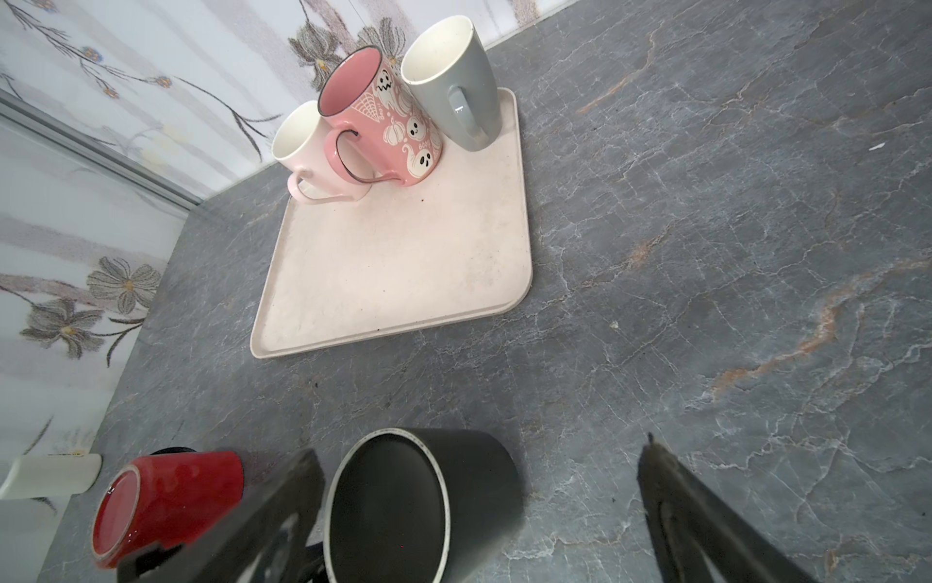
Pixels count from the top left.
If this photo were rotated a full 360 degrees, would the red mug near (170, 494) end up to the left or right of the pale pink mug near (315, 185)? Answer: left
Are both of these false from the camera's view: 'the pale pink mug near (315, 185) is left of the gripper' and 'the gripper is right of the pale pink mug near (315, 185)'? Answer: no
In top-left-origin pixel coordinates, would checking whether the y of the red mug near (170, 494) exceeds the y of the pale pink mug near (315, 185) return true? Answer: yes
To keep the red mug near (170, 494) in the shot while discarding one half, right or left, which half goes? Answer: right
